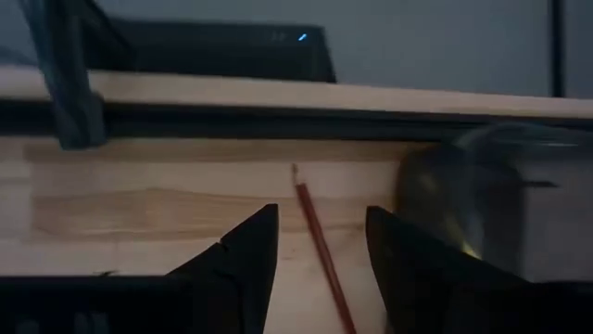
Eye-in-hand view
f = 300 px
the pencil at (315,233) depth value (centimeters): 22.0
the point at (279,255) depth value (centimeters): 21.4
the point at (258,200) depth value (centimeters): 21.2
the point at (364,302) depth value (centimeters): 22.7
